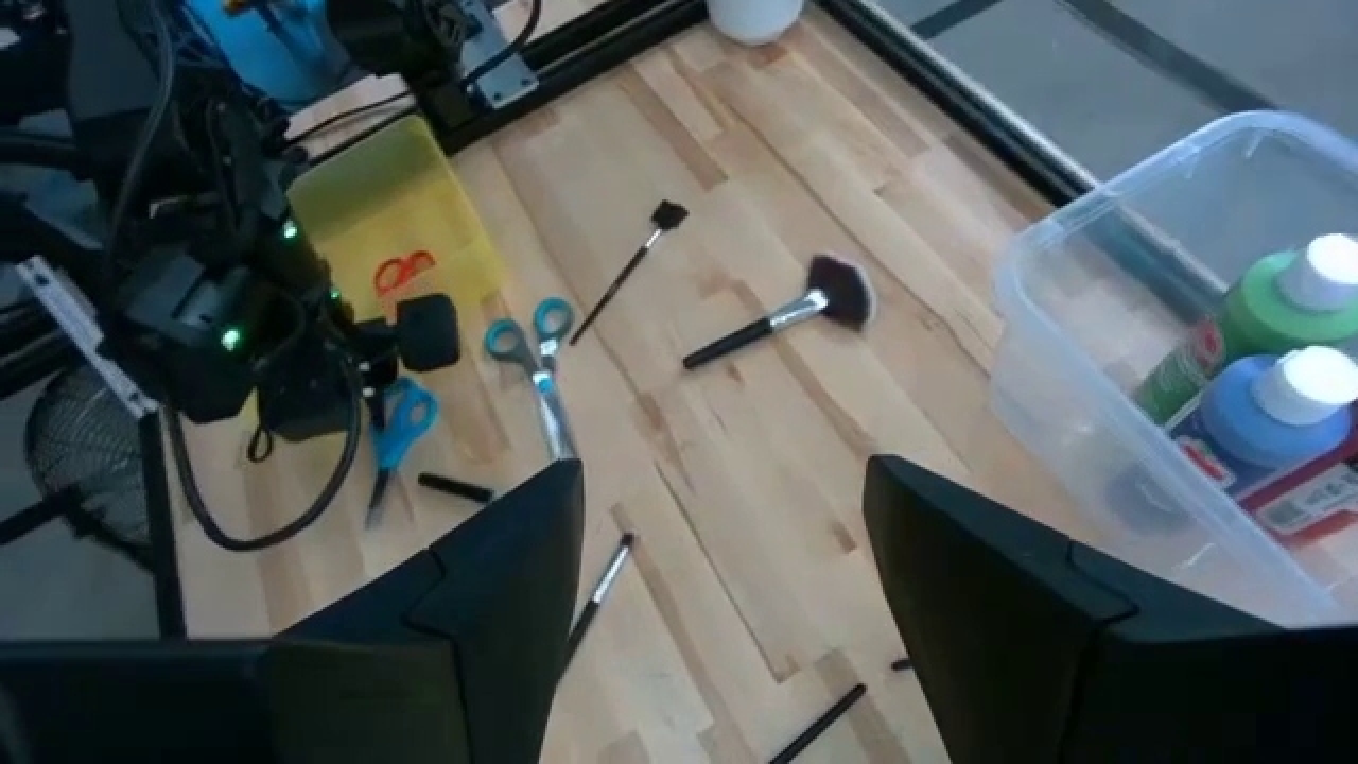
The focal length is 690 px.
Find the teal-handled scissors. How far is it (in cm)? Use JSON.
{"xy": [554, 317], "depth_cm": 56.8}
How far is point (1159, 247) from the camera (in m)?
0.467
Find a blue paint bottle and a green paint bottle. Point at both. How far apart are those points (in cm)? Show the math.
Blue paint bottle: pixel (1265, 421), depth ≈ 29.2 cm
Green paint bottle: pixel (1289, 308), depth ≈ 31.5 cm
Gap across the image ≈ 5.9 cm
Depth gap = 31.5 - 29.2 = 2.3 cm
Total distance = sqrt(gap across the image^2 + depth gap^2) = sqrt(5.9^2 + 2.3^2) = 6.3 cm
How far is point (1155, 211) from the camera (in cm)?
38.8
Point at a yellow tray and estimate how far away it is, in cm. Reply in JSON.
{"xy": [385, 213], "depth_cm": 66.2}
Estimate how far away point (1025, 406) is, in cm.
41.1
